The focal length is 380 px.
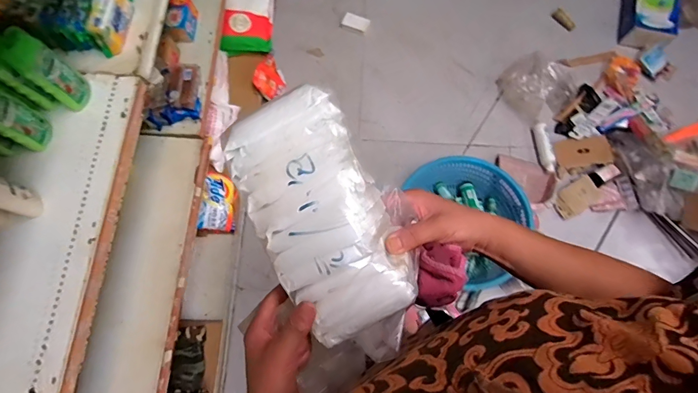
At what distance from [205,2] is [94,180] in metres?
0.717

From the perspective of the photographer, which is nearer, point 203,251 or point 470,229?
point 470,229

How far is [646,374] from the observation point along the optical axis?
0.224 meters

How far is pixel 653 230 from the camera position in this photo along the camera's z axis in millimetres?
1376

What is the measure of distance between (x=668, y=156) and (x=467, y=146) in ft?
2.159

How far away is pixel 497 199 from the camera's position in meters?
1.348

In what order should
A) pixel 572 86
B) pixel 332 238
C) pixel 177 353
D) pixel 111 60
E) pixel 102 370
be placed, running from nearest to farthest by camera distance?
1. pixel 332 238
2. pixel 111 60
3. pixel 102 370
4. pixel 177 353
5. pixel 572 86

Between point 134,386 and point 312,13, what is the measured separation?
1.413 meters

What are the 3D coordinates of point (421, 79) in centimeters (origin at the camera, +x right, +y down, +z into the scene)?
(29.8, -48.0, 156.9)

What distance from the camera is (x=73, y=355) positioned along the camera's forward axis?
615 millimetres

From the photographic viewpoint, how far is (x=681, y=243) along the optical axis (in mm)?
1354

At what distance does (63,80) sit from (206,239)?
0.663 meters

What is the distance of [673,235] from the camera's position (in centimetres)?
135.8

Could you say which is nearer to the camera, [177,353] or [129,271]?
[129,271]

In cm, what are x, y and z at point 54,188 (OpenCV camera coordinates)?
(-52.2, -1.5, 67.9)

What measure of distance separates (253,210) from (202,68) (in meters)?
0.850

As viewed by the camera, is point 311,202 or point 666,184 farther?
point 666,184

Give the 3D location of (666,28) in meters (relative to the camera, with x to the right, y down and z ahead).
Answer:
(1.198, -0.634, 1.442)

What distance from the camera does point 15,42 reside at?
59.7cm

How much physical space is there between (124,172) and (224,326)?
65.6cm

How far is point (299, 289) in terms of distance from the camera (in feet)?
1.209

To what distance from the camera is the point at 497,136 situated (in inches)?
58.67

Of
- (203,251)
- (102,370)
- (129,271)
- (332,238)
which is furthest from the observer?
(203,251)
